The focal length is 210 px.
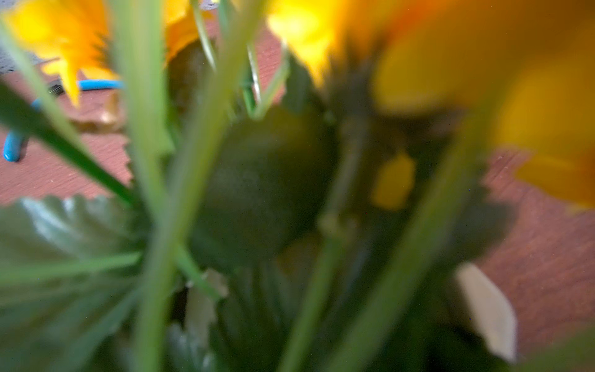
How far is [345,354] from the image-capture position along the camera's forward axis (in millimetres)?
61

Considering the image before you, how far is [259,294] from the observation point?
0.254ft

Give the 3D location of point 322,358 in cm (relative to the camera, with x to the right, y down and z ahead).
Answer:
(1.1, 5.1, 6.5)

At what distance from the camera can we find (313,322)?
7.3cm

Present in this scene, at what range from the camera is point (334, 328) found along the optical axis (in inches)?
2.62

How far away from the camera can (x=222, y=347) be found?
0.06 m

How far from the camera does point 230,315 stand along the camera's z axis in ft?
0.24

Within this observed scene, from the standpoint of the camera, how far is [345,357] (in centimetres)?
6.0

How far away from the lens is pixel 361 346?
0.07 metres

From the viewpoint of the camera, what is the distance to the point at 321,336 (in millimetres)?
70
